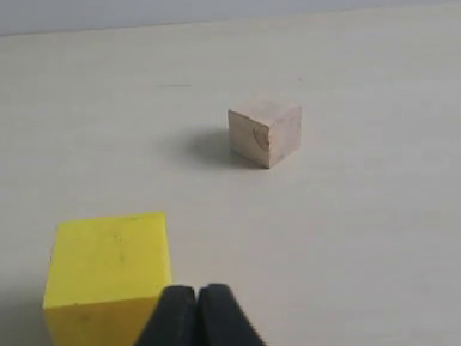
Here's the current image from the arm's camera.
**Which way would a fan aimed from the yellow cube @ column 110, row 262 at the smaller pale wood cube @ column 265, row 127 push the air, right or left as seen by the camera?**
right

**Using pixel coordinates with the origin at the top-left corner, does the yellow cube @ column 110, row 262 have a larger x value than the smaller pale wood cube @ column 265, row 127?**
no

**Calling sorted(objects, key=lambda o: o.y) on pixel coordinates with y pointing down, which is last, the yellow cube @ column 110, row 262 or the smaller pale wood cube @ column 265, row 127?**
the yellow cube

